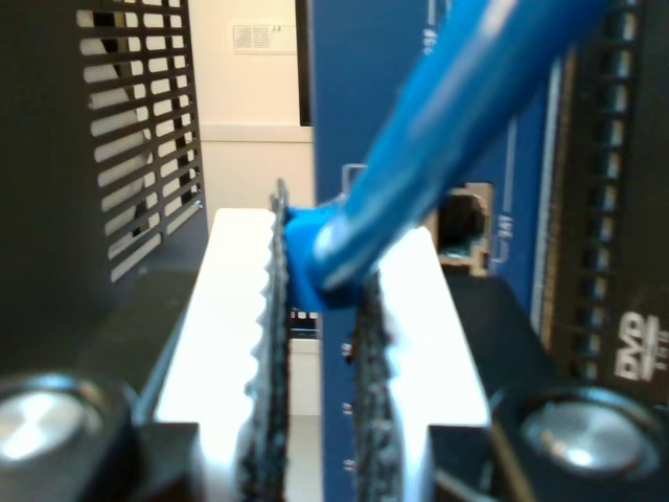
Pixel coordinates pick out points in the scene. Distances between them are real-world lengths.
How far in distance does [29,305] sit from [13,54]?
4.63 inches

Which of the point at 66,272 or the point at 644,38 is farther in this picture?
the point at 66,272

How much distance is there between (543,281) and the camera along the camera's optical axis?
0.13 m

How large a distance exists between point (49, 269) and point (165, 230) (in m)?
0.16

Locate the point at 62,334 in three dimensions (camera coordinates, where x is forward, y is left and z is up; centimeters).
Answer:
(34.0, 14.8, -4.5)

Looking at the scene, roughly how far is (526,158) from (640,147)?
0.85 inches

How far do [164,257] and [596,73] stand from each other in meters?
0.41

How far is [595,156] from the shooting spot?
0.390 feet

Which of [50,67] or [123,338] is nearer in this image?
[123,338]

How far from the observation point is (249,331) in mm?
81

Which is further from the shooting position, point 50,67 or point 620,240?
point 50,67

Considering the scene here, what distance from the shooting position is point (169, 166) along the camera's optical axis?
0.50 meters

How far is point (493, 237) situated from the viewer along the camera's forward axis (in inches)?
5.33

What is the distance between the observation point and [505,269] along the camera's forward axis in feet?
0.45

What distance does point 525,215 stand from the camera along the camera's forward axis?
13.2cm

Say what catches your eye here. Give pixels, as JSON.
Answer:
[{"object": "cable", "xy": [418, 157]}]

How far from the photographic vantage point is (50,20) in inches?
12.64

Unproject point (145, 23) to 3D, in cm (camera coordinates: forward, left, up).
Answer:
(44.6, 13.6, 15.7)
